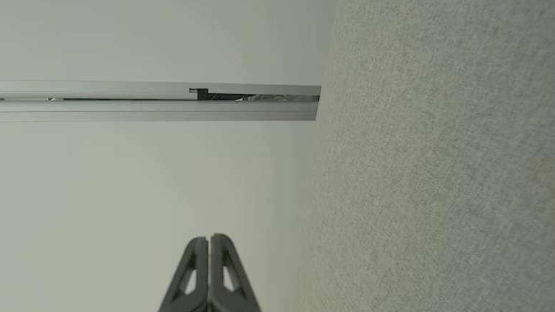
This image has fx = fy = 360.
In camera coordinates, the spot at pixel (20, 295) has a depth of 0.70 meters.
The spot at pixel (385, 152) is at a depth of 0.28 meters.
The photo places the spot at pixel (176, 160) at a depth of 0.70 meters.
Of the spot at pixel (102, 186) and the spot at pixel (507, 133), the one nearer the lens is the spot at pixel (507, 133).
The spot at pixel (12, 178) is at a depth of 0.63 meters.
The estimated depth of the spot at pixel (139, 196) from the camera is 0.70 meters.
